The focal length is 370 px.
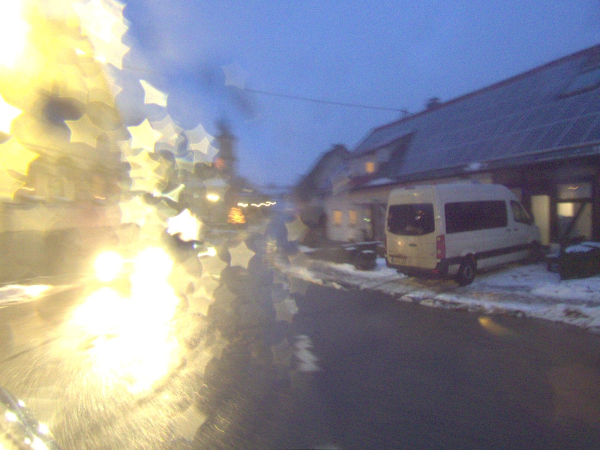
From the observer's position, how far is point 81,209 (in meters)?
15.4

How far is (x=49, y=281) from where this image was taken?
12.0 m

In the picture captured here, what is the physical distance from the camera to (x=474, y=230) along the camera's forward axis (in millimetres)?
9671

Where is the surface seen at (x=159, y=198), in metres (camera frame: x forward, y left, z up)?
(42.92, 15.83, 2.85)

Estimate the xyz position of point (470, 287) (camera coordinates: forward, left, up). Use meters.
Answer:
(9.30, -4.31, -1.53)

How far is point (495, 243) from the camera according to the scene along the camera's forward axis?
10.1 m

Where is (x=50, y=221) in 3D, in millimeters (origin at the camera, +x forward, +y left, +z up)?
(13405, 8695, 127)

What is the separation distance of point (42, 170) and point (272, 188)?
17930mm

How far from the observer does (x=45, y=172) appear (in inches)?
523

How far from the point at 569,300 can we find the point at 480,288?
1.89 m

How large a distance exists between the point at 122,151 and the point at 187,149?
35.4 m

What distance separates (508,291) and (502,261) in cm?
192

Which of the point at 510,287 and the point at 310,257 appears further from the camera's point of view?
the point at 310,257

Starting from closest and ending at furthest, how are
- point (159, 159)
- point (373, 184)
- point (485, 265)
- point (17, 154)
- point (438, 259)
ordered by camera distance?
1. point (438, 259)
2. point (485, 265)
3. point (17, 154)
4. point (373, 184)
5. point (159, 159)

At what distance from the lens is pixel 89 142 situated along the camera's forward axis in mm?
15988

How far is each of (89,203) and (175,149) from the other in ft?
141

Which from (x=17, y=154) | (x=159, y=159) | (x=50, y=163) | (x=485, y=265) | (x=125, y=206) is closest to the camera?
(x=485, y=265)

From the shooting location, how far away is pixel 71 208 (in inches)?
578

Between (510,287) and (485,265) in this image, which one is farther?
(485,265)

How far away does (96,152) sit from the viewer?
16.4 meters

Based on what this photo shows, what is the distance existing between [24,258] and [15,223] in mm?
1114

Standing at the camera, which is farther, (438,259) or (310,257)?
(310,257)

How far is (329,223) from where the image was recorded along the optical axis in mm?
27671
